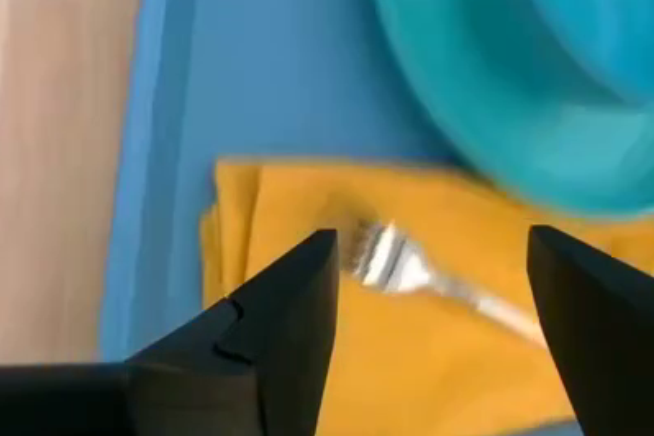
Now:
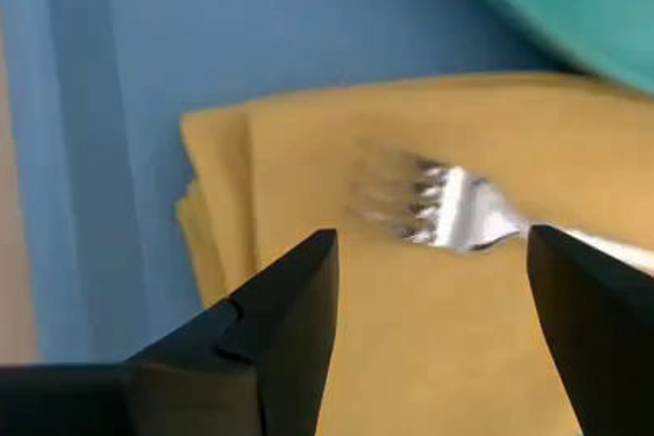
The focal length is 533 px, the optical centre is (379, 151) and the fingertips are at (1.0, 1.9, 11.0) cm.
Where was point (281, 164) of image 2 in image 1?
[274, 204]
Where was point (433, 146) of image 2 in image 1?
[377, 212]
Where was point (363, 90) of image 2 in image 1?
[336, 163]
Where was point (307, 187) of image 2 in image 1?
[288, 224]
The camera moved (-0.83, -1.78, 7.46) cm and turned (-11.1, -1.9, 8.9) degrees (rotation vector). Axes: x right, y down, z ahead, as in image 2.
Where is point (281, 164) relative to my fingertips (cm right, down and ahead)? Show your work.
In image 1: (274, 204)
Lens distortion: small
With the camera's turn undone = (274, 204) rotated by (11.1, 1.9, -8.9) degrees = (294, 115)
Shift in y = 115 - 164 = -49 px
Pixels from centre = 115 - 151 = -36 px
Depth = (focal length * move down - pixels from centre * move ahead) / shift = (533 * (-1.78) - (-36) * 7.46) / (-49) = (-948.74 - (-268.56)) / (-49) = -680.18 / (-49) = 13.9 cm
Right of the camera = (x - centre x) * depth / focal length = (281 - 379) * 13.9 / 533 = -2.6 cm
Down from the camera = (y - centre y) * depth / focal length = (164 - 151) * 13.9 / 533 = 0.3 cm
From the fingertips = (right, down, depth) - fingertips = (-2.6, 0.3, 13.9) - (1.0, 1.9, 11.0) = (-3.6, -1.6, 2.9) cm
If I closed now, would that point be between the fingertips? no
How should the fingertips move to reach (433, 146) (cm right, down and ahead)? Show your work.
In image 1: (377, 212)
Lens distortion: small
With the camera's turn undone = (377, 212) rotated by (11.1, 1.9, -8.9) degrees = (396, 107)
Shift in y = 107 - 146 = -39 px
Pixels from centre = 107 - 151 = -44 px
Depth = (focal length * move down - pixels from centre * move ahead) / shift = (533 * (-1.78) - (-44) * 7.46) / (-39) = (-948.74 - (-328.24)) / (-39) = -620.5 / (-39) = 15.9 cm
Right of the camera = (x - centre x) * depth / focal length = (433 - 379) * 15.9 / 533 = 1.6 cm
Down from the camera = (y - centre y) * depth / focal length = (146 - 151) * 15.9 / 533 = -0.1 cm
From the fingertips = (right, down, depth) - fingertips = (1.6, -0.1, 15.9) - (1.0, 1.9, 11.0) = (0.6, -2.0, 4.9) cm
If I closed now, would that point be between the fingertips? no
